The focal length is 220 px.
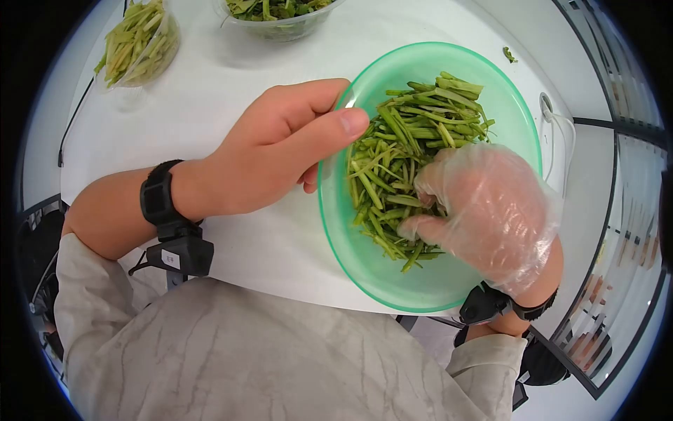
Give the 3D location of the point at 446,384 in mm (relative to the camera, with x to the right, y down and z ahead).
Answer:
(126, 208, 194)

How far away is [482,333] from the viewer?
0.25 meters

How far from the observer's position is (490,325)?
0.759 ft

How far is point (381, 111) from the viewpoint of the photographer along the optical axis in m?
0.17

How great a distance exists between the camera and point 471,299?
158mm

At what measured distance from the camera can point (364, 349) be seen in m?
0.21

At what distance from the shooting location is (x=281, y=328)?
0.22 m

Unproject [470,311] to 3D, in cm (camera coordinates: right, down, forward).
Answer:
(10.8, 7.9, 15.3)

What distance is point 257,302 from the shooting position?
242mm

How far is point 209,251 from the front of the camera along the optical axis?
151 mm

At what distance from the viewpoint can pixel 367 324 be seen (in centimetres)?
26.3
